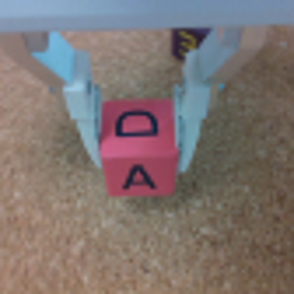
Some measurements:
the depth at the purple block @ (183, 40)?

10.9 in

